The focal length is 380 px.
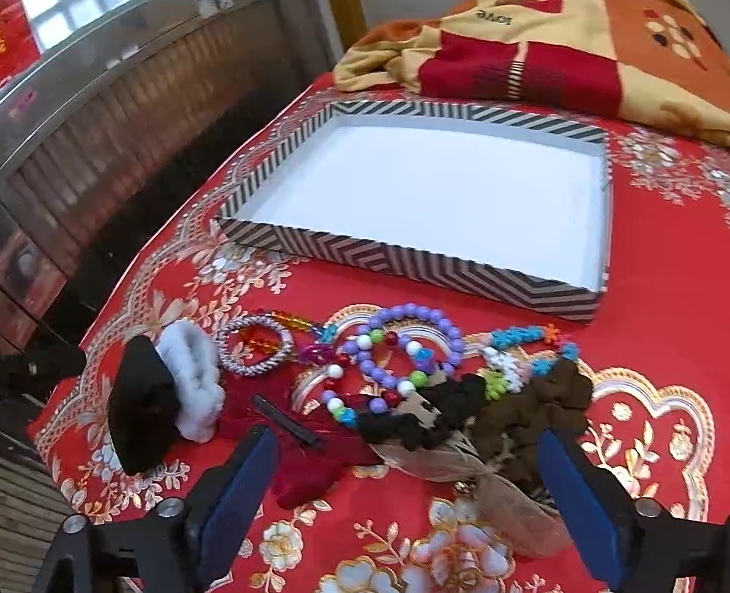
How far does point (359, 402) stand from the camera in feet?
0.698

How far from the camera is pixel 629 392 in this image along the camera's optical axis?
182 millimetres

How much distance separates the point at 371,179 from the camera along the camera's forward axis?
0.363 m

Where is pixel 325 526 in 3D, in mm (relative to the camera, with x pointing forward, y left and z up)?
(184, 25, -129)

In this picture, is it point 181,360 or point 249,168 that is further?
point 249,168

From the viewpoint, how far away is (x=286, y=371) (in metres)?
0.248

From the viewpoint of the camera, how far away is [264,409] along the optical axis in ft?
0.711

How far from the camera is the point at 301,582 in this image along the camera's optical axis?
0.165 meters

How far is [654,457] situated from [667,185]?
0.282 metres

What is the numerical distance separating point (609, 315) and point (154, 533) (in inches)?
10.53

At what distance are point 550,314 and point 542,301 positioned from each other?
0.016 metres

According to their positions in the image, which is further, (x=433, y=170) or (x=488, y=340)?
(x=433, y=170)

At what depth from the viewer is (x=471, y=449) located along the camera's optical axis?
0.542ft

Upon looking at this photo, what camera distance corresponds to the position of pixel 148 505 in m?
0.213

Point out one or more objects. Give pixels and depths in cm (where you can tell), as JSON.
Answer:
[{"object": "woven bracelet", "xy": [255, 348]}, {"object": "striped tray", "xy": [417, 257], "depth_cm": 24.5}, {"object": "black hairpin", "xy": [282, 418], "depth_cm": 21.0}]

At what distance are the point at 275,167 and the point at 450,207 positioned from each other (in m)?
0.197

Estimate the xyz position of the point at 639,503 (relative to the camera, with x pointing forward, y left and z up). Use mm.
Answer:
(58, -61, -46)

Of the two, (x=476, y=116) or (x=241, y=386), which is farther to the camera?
(x=476, y=116)
